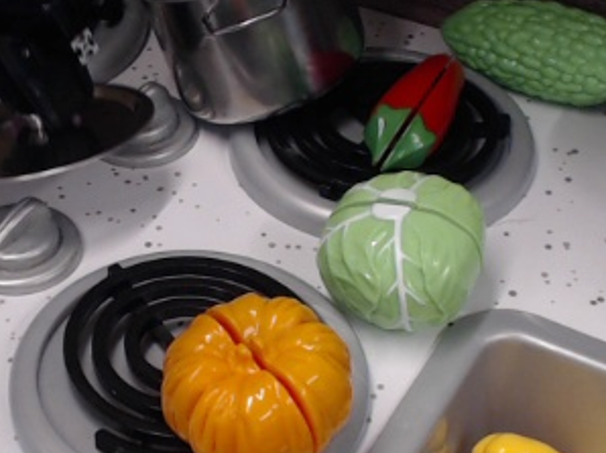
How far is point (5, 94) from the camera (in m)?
0.534
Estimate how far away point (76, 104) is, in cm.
52.7
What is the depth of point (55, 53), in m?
0.487
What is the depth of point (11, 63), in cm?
49.9
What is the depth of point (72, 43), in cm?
47.4
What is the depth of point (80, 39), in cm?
47.6
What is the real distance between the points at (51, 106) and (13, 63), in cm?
2.5
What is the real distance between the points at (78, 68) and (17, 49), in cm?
3.6
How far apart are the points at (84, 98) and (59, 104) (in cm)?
1.3
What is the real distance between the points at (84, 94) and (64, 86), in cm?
1.2
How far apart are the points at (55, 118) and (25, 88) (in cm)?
1.8
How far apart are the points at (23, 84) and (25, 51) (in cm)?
1.8
